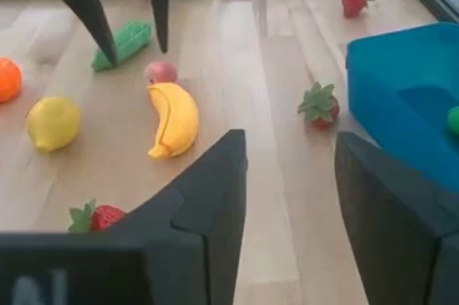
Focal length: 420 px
Horizontal move in the image needed to bring the pink ball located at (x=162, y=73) to the strawberry located at (x=320, y=107): right.
The side of the image the blue tupperware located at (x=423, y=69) must move toward to reach the pink ball is the left.
